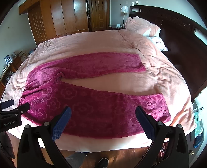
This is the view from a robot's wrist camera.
**Question:** the depth at pixel (161, 98) in millimeters?
**Answer:** around 329 mm

**Question:** Pixel (163, 87) vs pixel (118, 28), which is nearer the lens?
**Answer:** pixel (163, 87)

**Question:** Using depth, how far is pixel (118, 28) from pixel (58, 56) in millimeters?
**Answer:** around 1498 mm

**Question:** Tell me how far into the scene pixel (81, 122) sits, measured from the camera. Report lengths in millimeters.
**Answer:** around 294 mm

**Question:** Okay, pixel (58, 56) versus pixel (80, 65): which one's closer to the camera?
**Answer:** pixel (80, 65)

**Question:** Report the depth value at pixel (116, 49). Report lengths in millimeters.
**Answer:** around 594 mm

**Question:** Estimate the true distance between pixel (163, 87) and pixel (81, 122). Report lengths in millimeters.
**Answer:** around 488 mm

**Question:** Between pixel (80, 65) and pixel (161, 98), how far is it in millimeters?
**Answer:** around 505 mm

